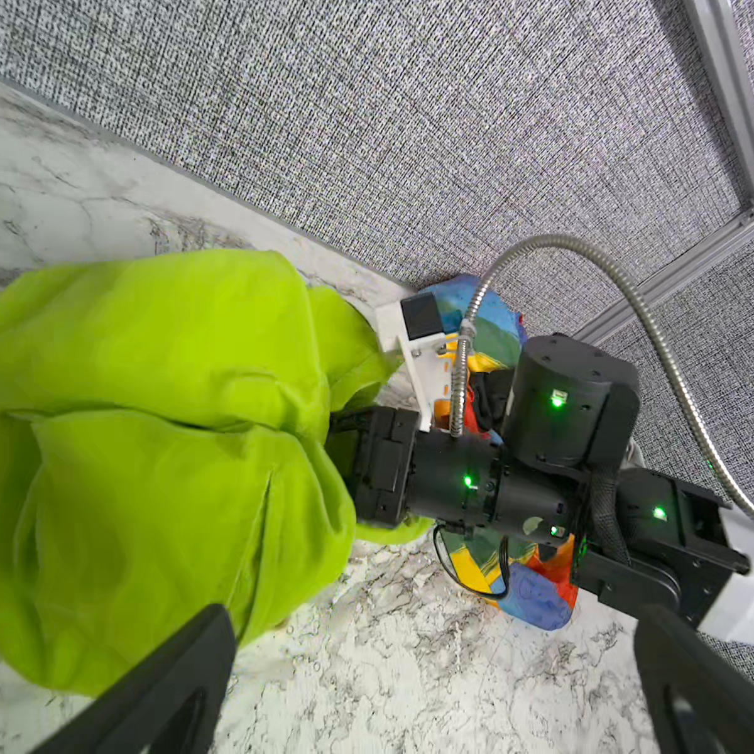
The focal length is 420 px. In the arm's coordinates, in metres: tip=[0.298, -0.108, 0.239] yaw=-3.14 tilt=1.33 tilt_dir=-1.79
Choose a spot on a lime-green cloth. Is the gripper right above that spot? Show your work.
Lime-green cloth: pixel (158, 378)
Going straight down, the gripper lands at: (130, 753)
Gap right in the picture ≈ -0.071 m (measured parallel to the ground, though from here the point appears right of the landing spot)
Gap up in the picture ≈ 0.096 m
Picture right, in the arm's axes = (cos(yaw), sin(yaw)) = (cos(-3.14), sin(-3.14)) = (-1.000, -0.002)
Picture up, in the arm's axes = (-sin(yaw), cos(yaw)) = (0.002, -1.000)
Move = gap right × picture right + gap up × picture up = -0.071 × (-1.000, -0.002) + 0.096 × (0.002, -1.000) = (0.071, -0.096) m
Target = tip + move = (0.298, -0.108) + (0.071, -0.096) = (0.369, -0.204) m
Length of the move = √(0.071² + (-0.096)²) = 0.119 m
Lined up (within 0.02 m)? 0.119 ≥ 0.02, so no
